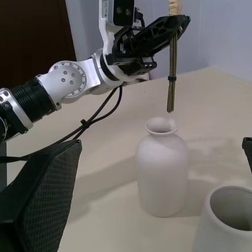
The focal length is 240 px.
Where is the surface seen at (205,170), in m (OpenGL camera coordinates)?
(0.141, -0.079, -0.418)

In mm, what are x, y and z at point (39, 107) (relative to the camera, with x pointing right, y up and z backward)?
(-113, 25, -323)

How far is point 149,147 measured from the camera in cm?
31.7

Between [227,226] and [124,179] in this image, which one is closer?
[227,226]

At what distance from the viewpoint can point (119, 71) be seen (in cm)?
32.7

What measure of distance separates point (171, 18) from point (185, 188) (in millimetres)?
221

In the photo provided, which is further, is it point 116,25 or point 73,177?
point 116,25

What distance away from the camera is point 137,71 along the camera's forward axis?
0.322 m

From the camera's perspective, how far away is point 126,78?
1.105 ft

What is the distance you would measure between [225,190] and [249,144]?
139 millimetres

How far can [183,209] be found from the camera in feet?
1.136

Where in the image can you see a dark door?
(8, 26)

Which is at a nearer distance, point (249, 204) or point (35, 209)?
point (35, 209)

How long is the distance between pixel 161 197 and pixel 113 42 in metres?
0.219

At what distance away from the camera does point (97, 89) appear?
35.9 centimetres

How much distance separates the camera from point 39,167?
72 millimetres

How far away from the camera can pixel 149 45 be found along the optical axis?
285 mm
